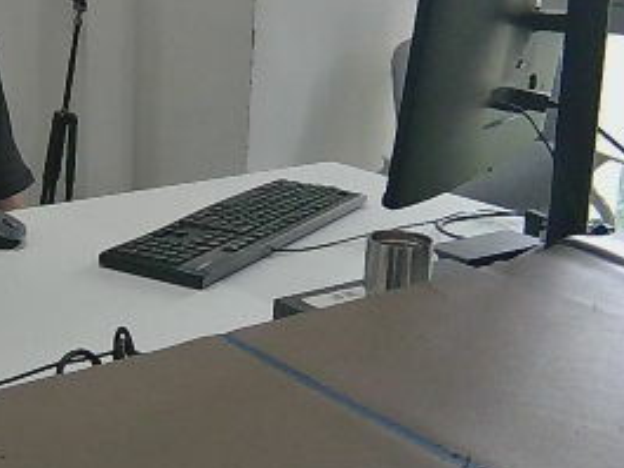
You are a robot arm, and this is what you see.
**Question:** please estimate depth for pixel [144, 27]
**Answer:** 2639 mm.

**Question:** Along the viewing direction, how far away is pixel [455, 92]?
**Answer:** 1063 mm.

**Question:** Depth to pixel [210, 107], please.
**Answer:** 2536 mm.

**Question:** How far is pixel [429, 125] from me, looking through this camera?
**Answer:** 1031 mm.

**Question:** How do pixel [173, 128] and pixel [460, 10] compare, which is closer to the camera?
**Answer:** Pixel [460, 10].

**Question:** the depth at pixel [118, 292]?
**Answer:** 1151 mm.

**Question:** Determine the distance from pixel [210, 107] to pixel [429, 125].
**Answer:** 1555 mm.

